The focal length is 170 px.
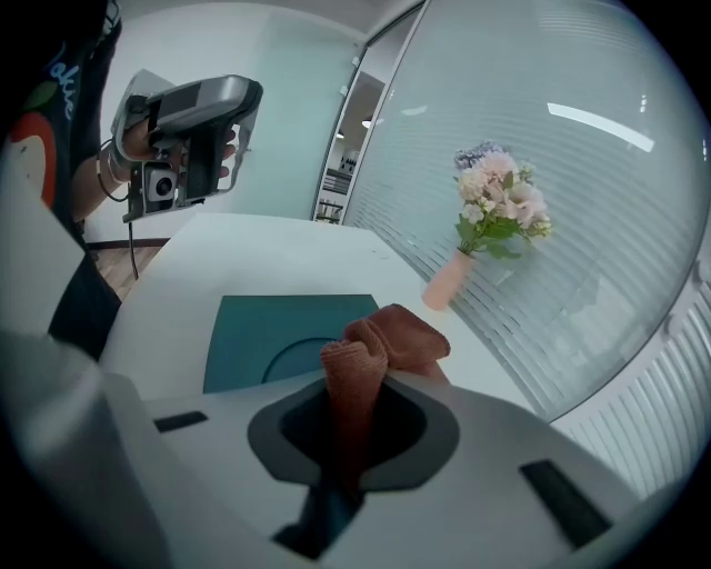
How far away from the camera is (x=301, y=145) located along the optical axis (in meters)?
1.248

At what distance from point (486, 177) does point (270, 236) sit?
1.454 ft

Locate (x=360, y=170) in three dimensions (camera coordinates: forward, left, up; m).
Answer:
(0.780, -0.012, 0.579)

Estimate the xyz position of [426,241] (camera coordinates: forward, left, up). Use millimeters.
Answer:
(463, -198, 117)

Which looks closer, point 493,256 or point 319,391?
point 319,391

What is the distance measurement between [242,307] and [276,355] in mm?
54

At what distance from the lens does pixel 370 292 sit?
323mm

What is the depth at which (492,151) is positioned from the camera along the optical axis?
163 millimetres

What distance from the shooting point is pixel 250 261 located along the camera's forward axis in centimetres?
28.4

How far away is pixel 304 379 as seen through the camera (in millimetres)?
84

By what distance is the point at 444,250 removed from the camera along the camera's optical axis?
0.410 metres

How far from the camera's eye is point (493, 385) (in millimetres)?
212

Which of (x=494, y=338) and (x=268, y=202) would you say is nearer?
(x=494, y=338)

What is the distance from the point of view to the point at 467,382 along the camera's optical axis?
0.682ft

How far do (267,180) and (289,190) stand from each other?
23.3 cm

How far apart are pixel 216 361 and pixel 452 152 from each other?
1.971 feet

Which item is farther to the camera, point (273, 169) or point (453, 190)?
point (273, 169)
